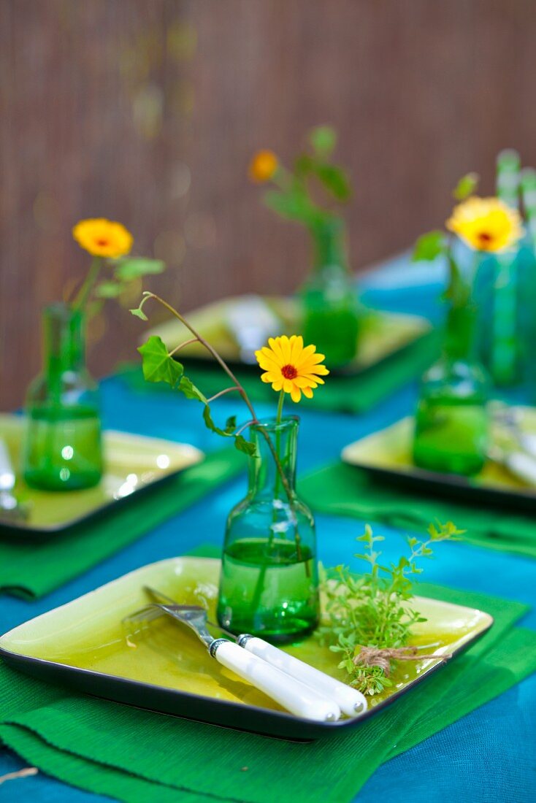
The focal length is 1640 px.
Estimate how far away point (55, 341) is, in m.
1.41
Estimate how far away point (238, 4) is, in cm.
264.8
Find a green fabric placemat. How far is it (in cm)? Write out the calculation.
Position in the image: (328, 393)
Edge pixels: (130, 386), (426, 367)
Size in the image = √((426 - 130)² + (386 - 367)²) = 297 px
Actual size ≈ 34.3 cm
Distance from the camera = focal length × actual size / size in the image = 1640 × 34.3 / 297 = 189.4 cm
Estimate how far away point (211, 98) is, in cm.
258.9
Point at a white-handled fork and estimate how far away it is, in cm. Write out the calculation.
Position in the image: (289, 666)
Edge pixels: (146, 586), (365, 708)
Size in the image = √((365 - 146)² + (708 - 586)²) = 251 px
Actual size ≈ 15.5 cm
Distance from the camera = focal length × actual size / size in the image = 1640 × 15.5 / 251 = 101.3 cm
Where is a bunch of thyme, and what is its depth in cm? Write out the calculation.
Position in the image: (374, 606)
Edge pixels: (350, 683), (431, 524)
Size in the image = √((431 - 350)² + (683 - 524)²) = 178 px
Actual size ≈ 12.0 cm
Distance from the camera = focal length × actual size / size in the image = 1640 × 12.0 / 178 = 110.6 cm
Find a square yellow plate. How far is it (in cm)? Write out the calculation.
Position in the image: (286, 311)
Edge pixels: (146, 332), (426, 332)
Size in the image = 426 - 146 = 280 px
Actual size ≈ 35.3 cm
Distance from the camera = focal length × actual size / size in the image = 1640 × 35.3 / 280 = 206.8 cm
